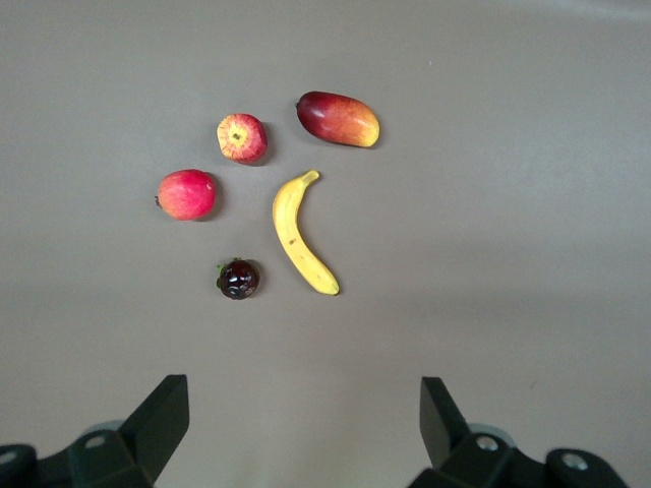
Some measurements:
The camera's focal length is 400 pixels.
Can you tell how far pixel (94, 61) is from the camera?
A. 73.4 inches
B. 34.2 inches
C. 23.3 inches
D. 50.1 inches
C
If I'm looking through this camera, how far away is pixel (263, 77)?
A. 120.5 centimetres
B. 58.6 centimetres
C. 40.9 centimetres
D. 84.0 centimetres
B
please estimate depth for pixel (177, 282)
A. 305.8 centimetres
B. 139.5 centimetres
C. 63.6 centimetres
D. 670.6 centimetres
C
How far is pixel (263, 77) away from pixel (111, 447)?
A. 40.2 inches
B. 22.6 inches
B
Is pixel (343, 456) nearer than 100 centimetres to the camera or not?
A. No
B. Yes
B
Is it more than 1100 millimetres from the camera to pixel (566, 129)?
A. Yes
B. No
B
